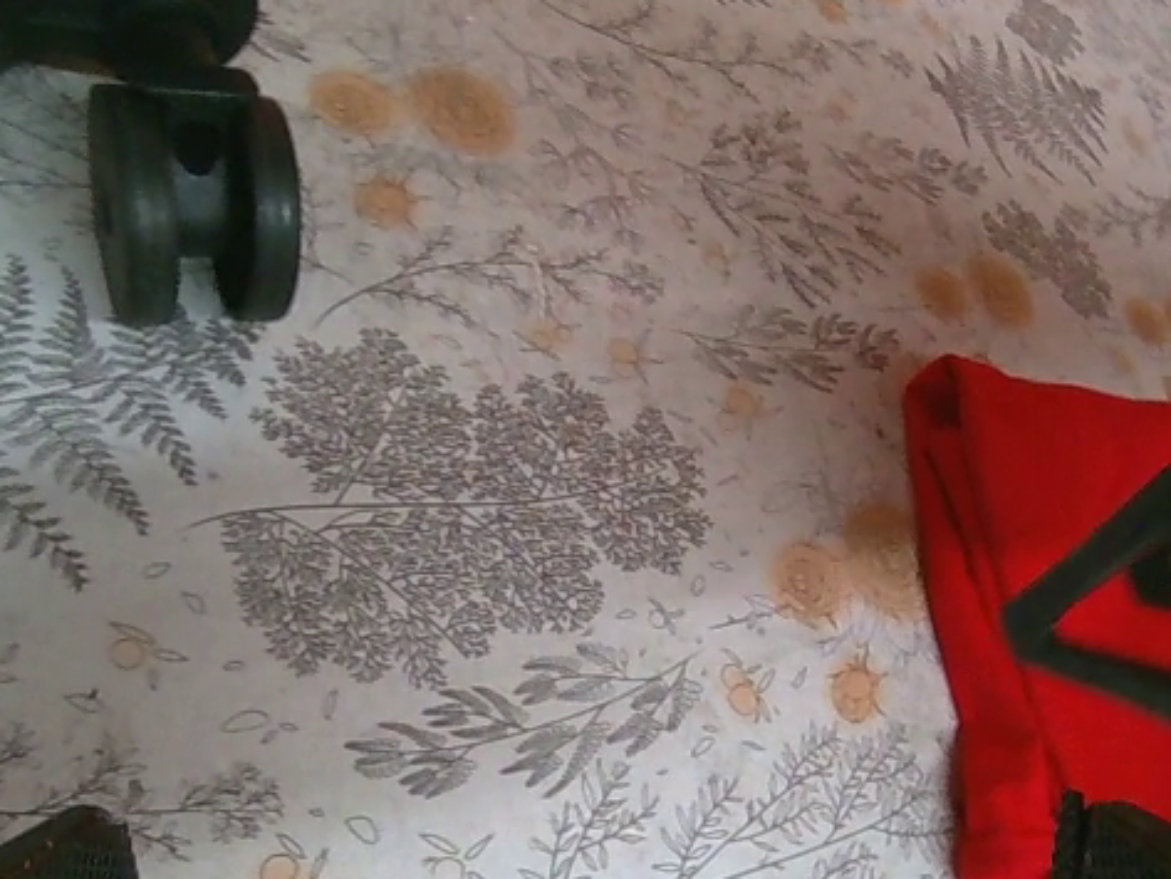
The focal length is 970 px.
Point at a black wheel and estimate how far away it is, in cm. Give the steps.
Position in the image: (127, 144)
Endpoints: (126, 91), (145, 325)
Apparent span = √((145 − 126)² + (325 − 91)²) = 235 px
True span ≈ 5.3 cm
Distance = focal length × true span / apparent span = 970 × 5.3 / 235 = 21.9 cm
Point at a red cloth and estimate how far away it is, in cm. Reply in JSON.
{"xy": [1026, 466], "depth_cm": 35.7}
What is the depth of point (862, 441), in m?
0.36
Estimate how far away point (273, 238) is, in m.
0.23
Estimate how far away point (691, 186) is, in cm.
37.5
